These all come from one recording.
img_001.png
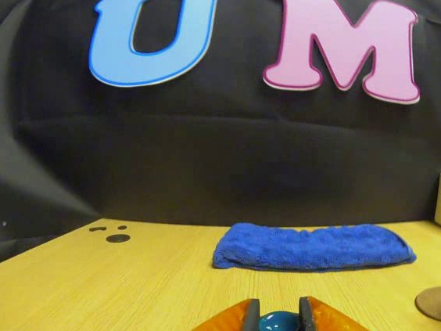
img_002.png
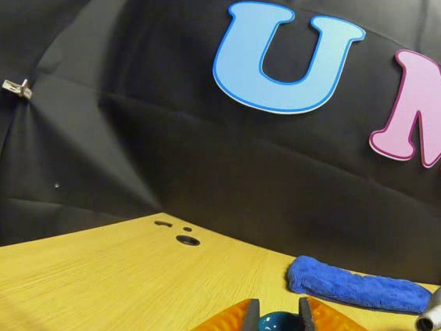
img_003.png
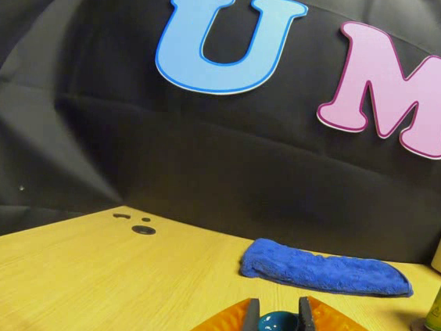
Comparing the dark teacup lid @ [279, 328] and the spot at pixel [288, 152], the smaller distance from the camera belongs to the dark teacup lid @ [279, 328].
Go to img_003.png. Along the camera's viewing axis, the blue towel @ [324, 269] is 15.3 inches out.
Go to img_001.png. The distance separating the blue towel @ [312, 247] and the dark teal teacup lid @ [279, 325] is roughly 11.3 inches.
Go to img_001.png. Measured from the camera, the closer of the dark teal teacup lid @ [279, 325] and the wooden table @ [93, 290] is the dark teal teacup lid.
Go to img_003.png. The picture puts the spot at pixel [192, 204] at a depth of 24.1 inches.
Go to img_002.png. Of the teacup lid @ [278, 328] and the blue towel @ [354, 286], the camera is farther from the blue towel.
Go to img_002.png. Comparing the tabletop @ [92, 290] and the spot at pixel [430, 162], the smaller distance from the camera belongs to the tabletop @ [92, 290].
